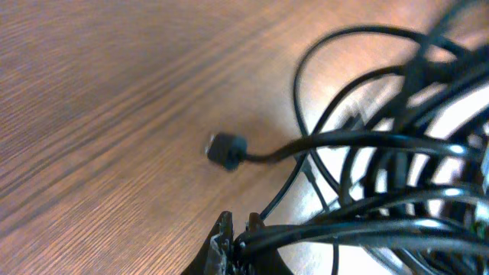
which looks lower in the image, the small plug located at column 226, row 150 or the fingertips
The fingertips.
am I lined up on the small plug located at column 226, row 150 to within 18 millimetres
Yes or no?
No.
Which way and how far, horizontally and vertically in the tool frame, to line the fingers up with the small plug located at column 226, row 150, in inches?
Left: 0.6 inches; down: 1.1 inches.
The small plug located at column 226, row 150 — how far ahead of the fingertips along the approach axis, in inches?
4.4 inches.
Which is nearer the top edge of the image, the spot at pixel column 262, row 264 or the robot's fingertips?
The robot's fingertips.
